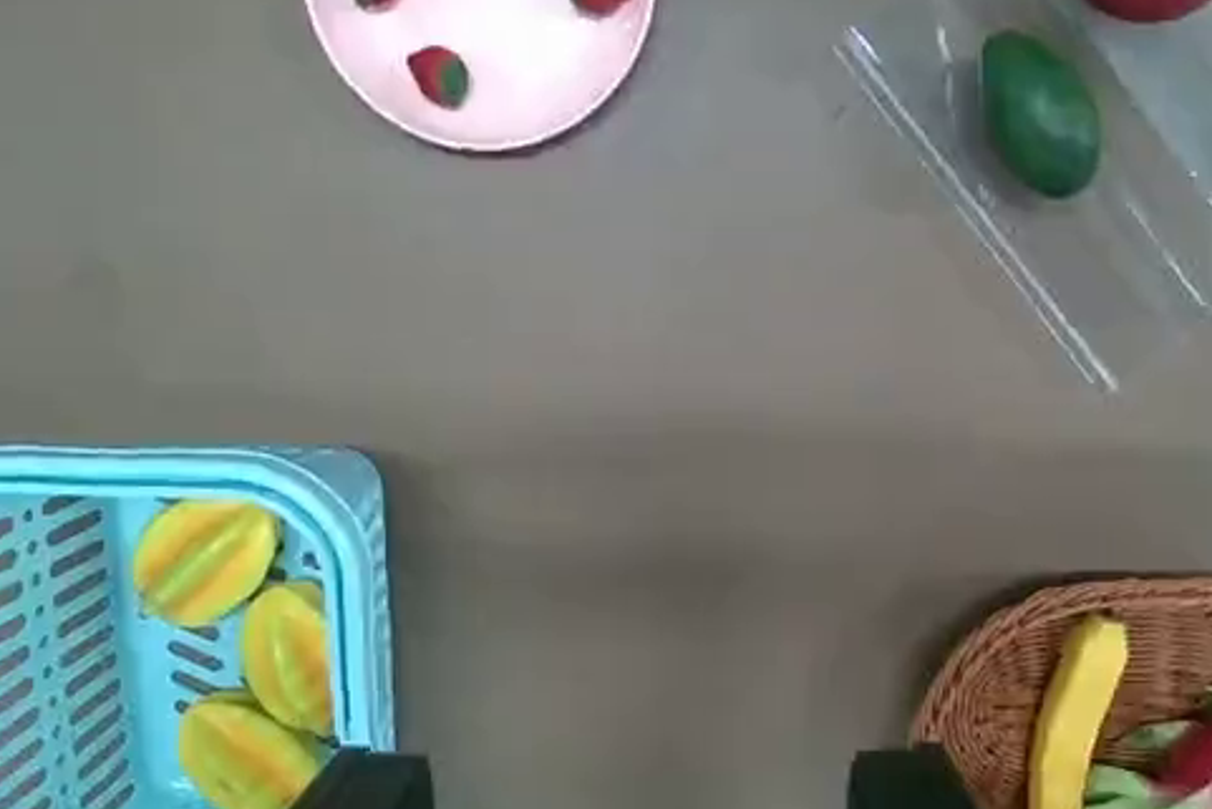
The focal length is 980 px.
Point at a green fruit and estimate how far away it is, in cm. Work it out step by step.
Position in the image: (1041, 119)
Edges: (1030, 35), (1050, 195)
Size in the image = √((1050 - 1030)² + (195 - 35)²) = 161 px
Real size ≈ 8.7 cm
Depth = focal length · real size / size in the image = 980 · 8.7 / 161 = 53.0 cm
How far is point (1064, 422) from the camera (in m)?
0.659
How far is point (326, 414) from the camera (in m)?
0.624
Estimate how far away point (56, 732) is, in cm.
57.0
